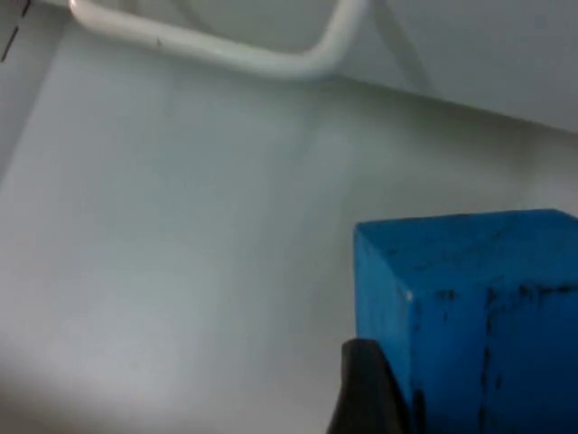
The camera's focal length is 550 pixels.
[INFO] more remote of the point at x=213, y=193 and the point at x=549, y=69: The point at x=213, y=193.
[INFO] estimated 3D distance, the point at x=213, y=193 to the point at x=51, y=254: 0.076m.
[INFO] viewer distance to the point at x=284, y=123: 0.242m.
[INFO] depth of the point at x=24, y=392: 0.229m.
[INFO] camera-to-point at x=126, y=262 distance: 0.240m.
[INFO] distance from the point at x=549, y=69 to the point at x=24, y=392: 0.223m.
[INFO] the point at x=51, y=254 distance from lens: 0.245m.
